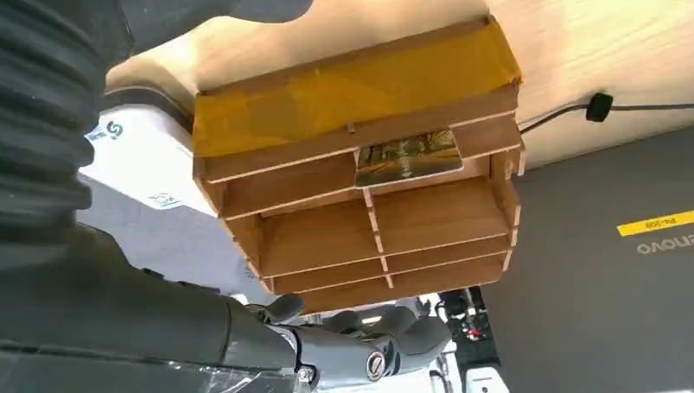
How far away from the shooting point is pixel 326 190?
0.25m

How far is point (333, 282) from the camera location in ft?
1.04

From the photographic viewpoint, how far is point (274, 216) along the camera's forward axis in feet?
1.07

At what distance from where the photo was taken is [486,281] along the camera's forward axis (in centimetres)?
31.7
